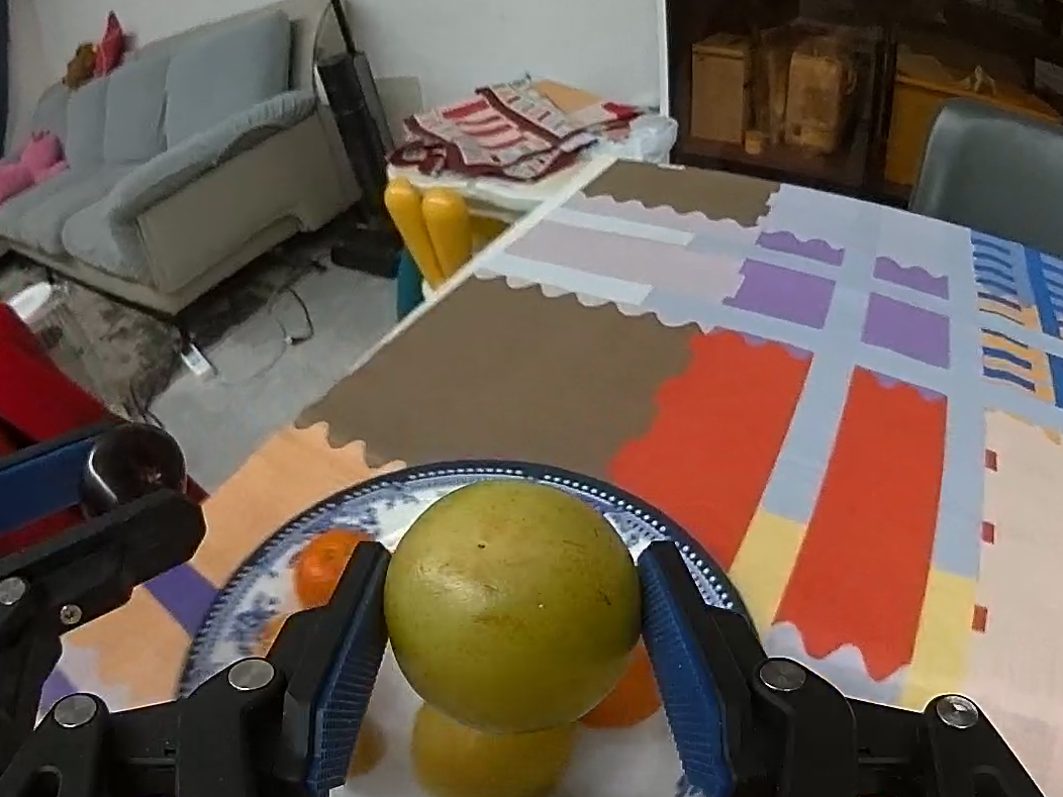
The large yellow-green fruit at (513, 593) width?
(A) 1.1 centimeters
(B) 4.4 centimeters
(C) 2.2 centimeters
(B) 4.4 centimeters
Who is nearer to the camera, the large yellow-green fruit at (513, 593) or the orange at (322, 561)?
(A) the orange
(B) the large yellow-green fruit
(B) the large yellow-green fruit
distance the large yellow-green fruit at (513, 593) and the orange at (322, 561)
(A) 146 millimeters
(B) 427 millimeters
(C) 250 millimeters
(A) 146 millimeters
